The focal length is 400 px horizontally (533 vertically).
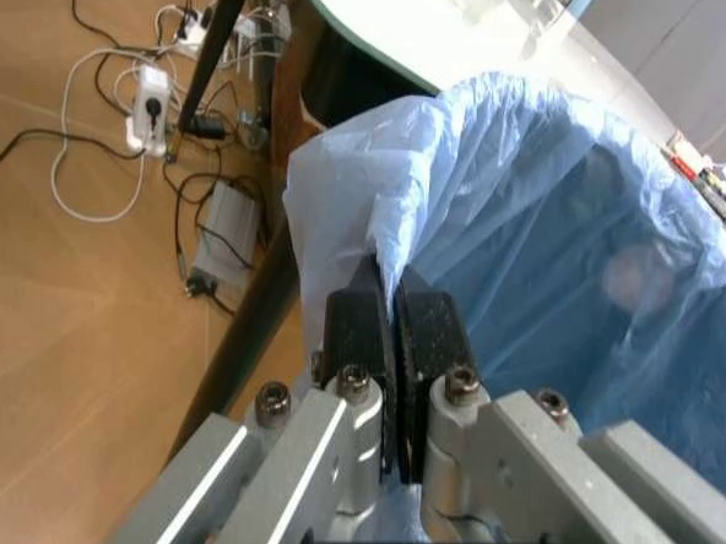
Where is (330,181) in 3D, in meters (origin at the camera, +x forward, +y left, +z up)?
(0.132, 0.011, 0.022)

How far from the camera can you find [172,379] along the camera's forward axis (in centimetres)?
81.6

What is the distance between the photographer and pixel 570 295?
21.3cm

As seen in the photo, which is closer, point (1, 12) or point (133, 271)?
point (133, 271)

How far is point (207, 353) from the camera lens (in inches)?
34.83

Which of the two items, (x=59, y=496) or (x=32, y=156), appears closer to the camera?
(x=59, y=496)

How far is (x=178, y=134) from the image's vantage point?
1.023m

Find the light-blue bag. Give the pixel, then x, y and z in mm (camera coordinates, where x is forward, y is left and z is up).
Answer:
[552,217], at (201, -94, 20)

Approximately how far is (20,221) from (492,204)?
969mm

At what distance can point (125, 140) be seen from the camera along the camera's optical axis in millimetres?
1013

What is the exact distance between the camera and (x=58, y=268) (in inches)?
30.88

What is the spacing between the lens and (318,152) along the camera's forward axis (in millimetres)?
138

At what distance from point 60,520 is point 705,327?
83.5 centimetres

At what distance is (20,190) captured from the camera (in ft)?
2.654

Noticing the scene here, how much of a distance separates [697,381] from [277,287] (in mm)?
305

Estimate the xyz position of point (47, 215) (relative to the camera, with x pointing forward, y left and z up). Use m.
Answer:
(0.819, 0.676, 0.091)

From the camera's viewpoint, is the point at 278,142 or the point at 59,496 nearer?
the point at 59,496

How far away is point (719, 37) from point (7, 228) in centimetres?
226.3
